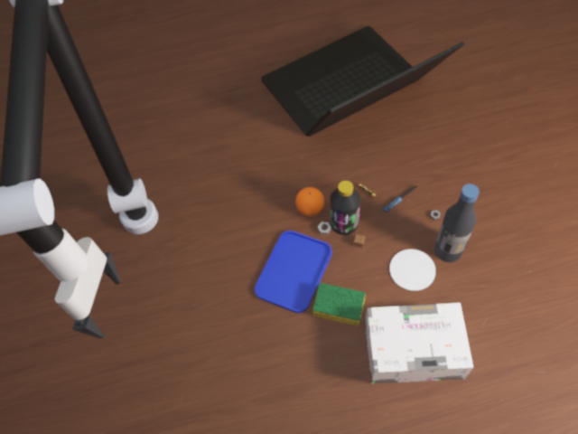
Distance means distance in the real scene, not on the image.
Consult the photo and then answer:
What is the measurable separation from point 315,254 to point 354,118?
0.400m

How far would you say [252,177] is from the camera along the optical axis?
1356 millimetres

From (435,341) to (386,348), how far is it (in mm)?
91

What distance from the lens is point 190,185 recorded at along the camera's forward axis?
1355 mm

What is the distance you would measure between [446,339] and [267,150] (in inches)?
24.83

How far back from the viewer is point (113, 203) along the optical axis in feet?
3.933

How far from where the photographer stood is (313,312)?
1.144 metres

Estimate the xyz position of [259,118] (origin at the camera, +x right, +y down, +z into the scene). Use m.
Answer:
(-0.076, -0.253, 1.451)

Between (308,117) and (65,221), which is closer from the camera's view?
(65,221)

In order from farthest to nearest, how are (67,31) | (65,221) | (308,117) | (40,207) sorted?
(308,117) > (65,221) > (67,31) > (40,207)

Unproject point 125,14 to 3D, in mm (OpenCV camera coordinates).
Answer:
(-493, -610, 1699)

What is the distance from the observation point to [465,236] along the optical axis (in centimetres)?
111.1

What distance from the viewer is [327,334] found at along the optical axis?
3.742 feet

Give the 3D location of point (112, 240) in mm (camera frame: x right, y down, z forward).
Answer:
(-405, 55, 1289)

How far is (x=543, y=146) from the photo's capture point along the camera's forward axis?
4.418 feet

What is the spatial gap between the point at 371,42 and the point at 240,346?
909 mm

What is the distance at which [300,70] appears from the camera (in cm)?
151.3

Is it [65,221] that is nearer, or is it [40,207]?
[40,207]

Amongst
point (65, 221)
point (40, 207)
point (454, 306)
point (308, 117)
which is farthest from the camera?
point (308, 117)

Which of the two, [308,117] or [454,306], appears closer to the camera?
[454,306]

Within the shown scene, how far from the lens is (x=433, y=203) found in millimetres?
1284

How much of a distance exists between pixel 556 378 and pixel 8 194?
992mm

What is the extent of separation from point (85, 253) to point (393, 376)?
0.591 metres
